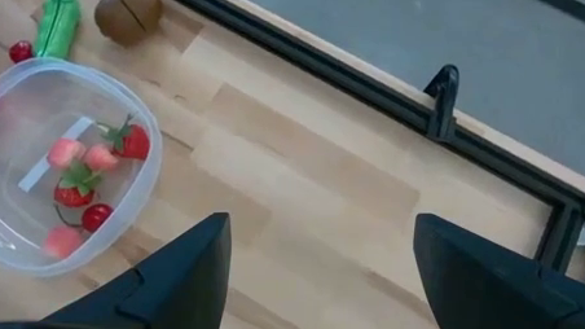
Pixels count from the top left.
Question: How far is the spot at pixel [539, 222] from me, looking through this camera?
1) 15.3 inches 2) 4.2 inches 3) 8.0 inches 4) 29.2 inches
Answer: 1

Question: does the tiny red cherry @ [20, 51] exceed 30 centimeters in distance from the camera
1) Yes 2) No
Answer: 1

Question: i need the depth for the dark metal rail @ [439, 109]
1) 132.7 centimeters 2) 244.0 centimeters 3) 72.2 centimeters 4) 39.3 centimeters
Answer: 4

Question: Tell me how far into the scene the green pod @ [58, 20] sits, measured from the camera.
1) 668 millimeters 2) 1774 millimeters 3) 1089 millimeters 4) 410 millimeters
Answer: 4

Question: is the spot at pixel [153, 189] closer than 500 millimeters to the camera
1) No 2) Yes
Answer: 2

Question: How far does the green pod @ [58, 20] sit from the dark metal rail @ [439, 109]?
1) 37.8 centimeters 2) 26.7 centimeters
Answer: 1

